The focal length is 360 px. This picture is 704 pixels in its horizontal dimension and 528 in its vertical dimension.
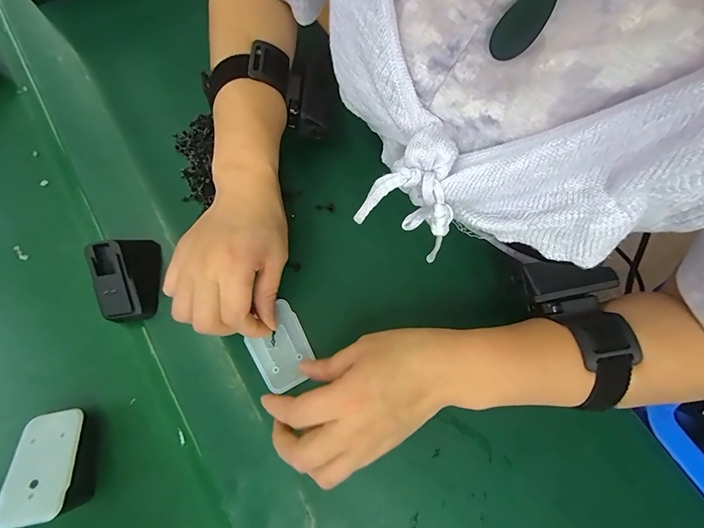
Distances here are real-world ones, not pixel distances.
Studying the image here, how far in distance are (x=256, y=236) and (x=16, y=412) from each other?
0.798 ft

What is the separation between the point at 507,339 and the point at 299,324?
0.16m

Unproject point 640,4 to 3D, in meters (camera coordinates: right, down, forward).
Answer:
(0.105, -0.094, 0.129)

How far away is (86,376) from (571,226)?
1.189 ft

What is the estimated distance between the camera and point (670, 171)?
0.442 ft

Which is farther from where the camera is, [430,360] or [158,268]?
[158,268]

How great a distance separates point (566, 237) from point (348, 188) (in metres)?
0.20

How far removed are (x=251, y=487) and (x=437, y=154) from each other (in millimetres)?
263

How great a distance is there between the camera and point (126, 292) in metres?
0.28

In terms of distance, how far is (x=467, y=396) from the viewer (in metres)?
0.23

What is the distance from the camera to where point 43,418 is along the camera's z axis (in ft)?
0.85

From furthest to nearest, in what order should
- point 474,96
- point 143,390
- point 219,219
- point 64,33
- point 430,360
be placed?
1. point 64,33
2. point 143,390
3. point 219,219
4. point 430,360
5. point 474,96

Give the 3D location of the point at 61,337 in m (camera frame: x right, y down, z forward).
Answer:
(-0.246, 0.062, 0.300)

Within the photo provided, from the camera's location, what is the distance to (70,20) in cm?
38.7

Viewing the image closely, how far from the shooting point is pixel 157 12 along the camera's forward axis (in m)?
0.42

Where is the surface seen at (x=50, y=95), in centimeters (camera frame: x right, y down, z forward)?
(-31.2, -17.5, 36.8)

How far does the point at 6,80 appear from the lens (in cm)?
37.9

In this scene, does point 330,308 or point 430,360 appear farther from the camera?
point 330,308

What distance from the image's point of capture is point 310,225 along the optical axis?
33.1 centimetres

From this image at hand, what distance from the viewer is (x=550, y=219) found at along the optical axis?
0.18 meters

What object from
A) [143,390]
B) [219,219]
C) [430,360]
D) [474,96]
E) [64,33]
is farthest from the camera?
[64,33]

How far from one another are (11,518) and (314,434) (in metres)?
0.20

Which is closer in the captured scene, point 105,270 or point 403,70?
point 403,70
